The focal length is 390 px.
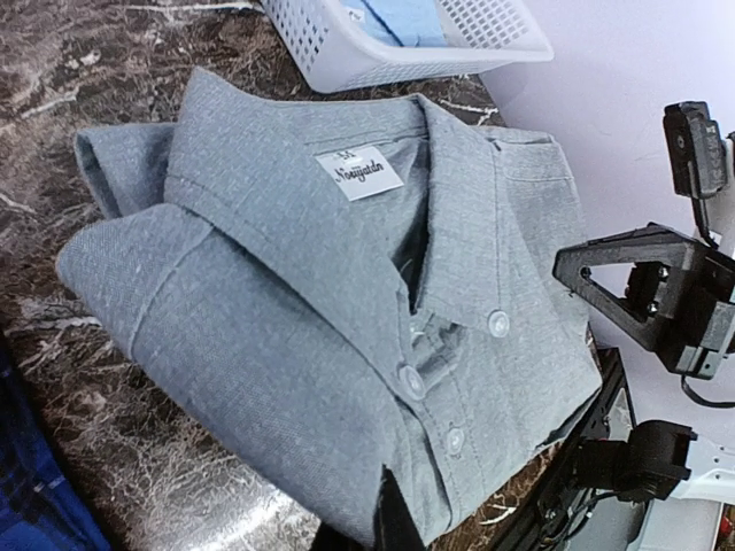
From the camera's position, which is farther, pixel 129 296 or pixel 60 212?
pixel 60 212

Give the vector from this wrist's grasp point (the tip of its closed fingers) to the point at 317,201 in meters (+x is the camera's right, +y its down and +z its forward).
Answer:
(-0.013, -0.074, 0.010)

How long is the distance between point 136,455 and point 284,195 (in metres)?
0.195

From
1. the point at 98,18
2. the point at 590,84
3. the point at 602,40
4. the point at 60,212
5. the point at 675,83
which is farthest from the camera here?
the point at 590,84

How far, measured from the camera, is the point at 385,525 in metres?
0.065

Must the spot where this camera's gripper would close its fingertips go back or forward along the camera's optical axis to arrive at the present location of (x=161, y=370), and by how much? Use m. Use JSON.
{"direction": "back", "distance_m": 0.026}

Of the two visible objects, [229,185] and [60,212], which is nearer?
[229,185]

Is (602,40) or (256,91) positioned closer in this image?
(256,91)

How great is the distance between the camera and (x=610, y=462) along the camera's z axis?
0.354 metres

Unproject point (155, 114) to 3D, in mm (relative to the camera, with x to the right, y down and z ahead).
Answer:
(-143, -115, 238)

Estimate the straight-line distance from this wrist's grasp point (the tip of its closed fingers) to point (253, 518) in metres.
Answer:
0.178

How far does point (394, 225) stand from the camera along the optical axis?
149 mm

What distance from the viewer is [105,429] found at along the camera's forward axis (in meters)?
0.186

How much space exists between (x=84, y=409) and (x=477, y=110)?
492mm

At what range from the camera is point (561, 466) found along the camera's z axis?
381mm

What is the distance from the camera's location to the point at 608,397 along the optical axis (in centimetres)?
48.7

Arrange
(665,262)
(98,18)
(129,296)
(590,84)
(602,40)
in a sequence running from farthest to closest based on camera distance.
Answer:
1. (590,84)
2. (602,40)
3. (98,18)
4. (665,262)
5. (129,296)

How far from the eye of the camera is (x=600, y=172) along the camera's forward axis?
0.466 metres

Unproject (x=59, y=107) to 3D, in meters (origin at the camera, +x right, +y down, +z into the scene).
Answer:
(-0.205, -0.117, 0.199)

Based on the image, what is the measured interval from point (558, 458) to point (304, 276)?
17.43 inches

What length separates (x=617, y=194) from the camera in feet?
1.501

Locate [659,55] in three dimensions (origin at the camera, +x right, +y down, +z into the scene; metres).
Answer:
(0.374, -0.274, 0.333)

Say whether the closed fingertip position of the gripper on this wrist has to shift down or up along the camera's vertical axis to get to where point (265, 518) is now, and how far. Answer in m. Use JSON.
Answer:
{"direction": "down", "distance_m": 0.106}

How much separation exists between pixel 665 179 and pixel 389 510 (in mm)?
541

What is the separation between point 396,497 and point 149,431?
18.7 centimetres

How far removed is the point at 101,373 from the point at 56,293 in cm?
5.5

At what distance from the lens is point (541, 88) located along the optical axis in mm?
480
